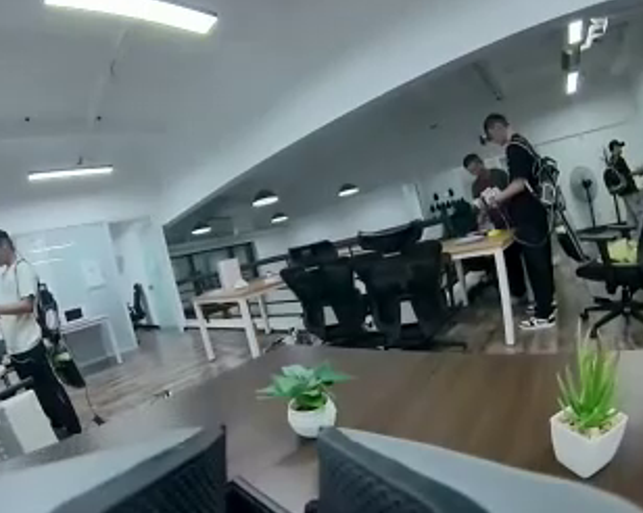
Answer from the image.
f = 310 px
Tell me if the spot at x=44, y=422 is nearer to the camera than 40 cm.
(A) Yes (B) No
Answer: B
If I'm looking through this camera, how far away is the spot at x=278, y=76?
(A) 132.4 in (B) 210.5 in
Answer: A
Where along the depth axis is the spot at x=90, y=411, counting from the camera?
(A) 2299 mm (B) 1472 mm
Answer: A
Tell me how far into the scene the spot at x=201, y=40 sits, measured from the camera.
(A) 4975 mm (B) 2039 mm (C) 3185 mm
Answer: C
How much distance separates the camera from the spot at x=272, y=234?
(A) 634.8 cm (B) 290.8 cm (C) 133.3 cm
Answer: A
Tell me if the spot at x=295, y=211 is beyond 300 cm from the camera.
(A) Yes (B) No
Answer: A
